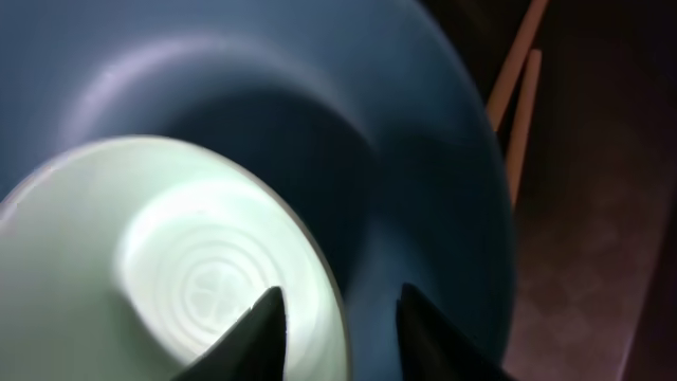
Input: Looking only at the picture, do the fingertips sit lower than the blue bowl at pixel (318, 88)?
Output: Yes.
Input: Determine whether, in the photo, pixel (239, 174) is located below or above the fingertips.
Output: Above.
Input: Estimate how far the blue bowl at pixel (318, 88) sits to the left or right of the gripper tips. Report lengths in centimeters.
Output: Left 0.6 cm.
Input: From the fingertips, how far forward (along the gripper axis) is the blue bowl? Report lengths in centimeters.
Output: Approx. 4.8 cm.
